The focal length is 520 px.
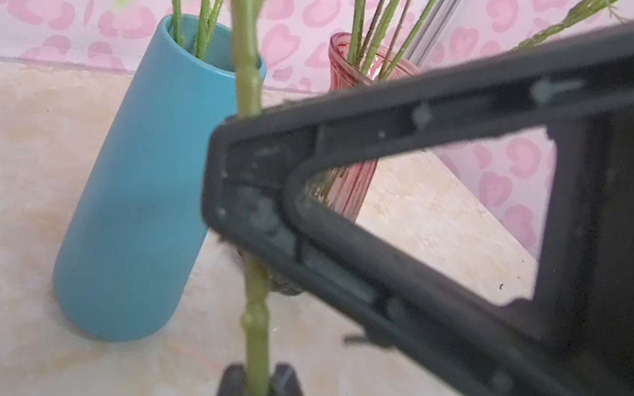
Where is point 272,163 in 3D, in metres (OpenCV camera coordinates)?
(-0.007, -0.005, 0.080)

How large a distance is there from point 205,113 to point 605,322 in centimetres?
23.7

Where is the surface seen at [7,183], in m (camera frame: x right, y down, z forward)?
(-0.270, -0.012, 0.425)

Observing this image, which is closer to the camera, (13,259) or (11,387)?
(11,387)

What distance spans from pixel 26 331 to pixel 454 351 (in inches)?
14.10

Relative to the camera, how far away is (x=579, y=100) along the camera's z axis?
6.9 centimetres

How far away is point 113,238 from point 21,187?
0.547 ft

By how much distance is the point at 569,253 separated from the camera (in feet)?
0.298

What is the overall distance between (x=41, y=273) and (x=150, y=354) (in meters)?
0.102

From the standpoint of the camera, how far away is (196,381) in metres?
0.398

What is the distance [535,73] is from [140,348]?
0.379 m

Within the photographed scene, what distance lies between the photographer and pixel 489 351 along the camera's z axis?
0.077 meters

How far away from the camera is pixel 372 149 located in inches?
2.98

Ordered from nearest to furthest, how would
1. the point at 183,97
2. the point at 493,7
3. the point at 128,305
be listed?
the point at 183,97 → the point at 128,305 → the point at 493,7

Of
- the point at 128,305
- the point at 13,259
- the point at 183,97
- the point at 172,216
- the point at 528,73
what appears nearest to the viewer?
the point at 528,73

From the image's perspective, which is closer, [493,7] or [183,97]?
[183,97]

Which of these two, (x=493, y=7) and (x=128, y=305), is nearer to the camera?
(x=128, y=305)

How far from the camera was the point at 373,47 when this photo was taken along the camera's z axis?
16.41 inches

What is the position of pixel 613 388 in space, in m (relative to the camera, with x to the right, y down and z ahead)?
(0.039, 0.022, 0.079)

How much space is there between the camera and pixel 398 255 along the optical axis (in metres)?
0.087

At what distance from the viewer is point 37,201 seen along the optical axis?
1.405 ft

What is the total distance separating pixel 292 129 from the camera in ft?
0.255

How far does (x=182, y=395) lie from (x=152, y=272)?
0.303 ft
